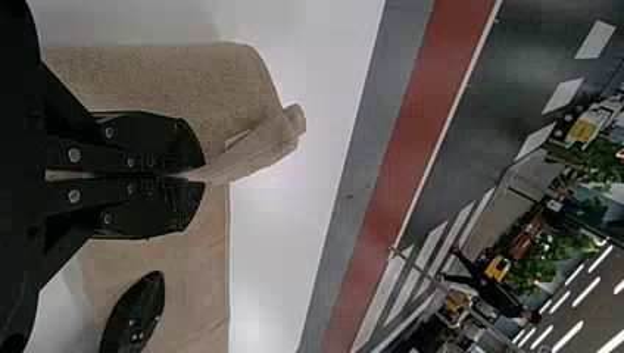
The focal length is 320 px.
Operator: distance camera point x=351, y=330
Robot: 433.0 centimeters
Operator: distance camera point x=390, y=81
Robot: 213.5 centimeters
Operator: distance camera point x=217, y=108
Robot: 32.6 centimeters
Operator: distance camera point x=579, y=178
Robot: 719.0 centimeters
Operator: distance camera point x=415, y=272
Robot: 509.0 centimeters
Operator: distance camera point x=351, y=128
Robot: 50.9 centimeters
